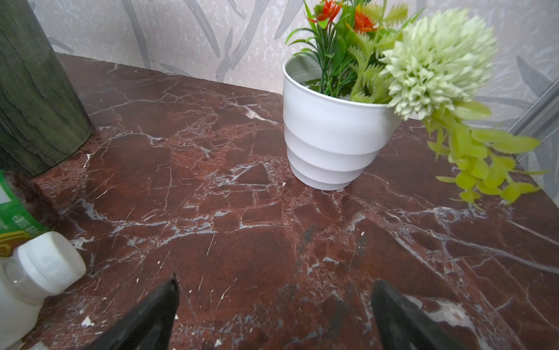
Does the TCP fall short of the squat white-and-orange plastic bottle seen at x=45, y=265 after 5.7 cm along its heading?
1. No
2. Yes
1
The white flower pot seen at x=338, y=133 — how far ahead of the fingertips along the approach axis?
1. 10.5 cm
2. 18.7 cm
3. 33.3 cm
1
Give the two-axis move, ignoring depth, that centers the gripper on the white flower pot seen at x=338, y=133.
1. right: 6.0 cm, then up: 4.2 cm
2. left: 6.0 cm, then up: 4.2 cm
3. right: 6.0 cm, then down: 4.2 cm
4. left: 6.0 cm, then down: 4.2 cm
1
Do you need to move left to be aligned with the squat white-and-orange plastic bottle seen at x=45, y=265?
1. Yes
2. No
1
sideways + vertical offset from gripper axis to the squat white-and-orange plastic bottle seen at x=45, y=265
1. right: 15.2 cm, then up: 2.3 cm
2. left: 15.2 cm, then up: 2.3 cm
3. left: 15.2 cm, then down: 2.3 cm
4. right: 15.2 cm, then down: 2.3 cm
3
